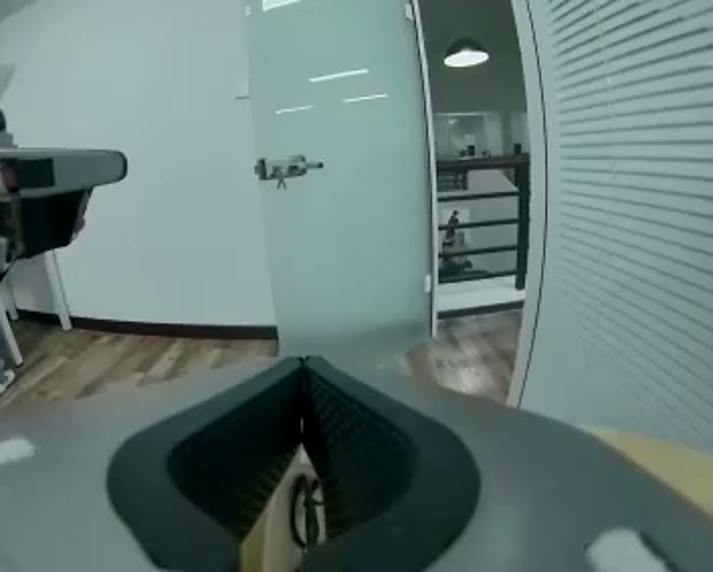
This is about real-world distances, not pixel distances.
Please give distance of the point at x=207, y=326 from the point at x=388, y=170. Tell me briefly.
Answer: Just about 138.4 cm.
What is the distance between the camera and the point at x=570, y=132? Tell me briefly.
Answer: 49.8 cm or so.
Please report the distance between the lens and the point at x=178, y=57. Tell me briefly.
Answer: The camera is 114.6 cm from the point at x=178, y=57.
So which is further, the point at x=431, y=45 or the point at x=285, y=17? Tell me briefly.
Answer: Farther: the point at x=431, y=45
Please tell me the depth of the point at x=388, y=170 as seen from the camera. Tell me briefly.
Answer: 126.9 cm, roughly.
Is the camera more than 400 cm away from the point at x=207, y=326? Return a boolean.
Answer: False
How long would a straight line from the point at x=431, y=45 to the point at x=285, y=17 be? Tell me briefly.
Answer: I get 174.9 cm.
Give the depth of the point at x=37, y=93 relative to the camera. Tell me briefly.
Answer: Somewhere near 108.5 cm.
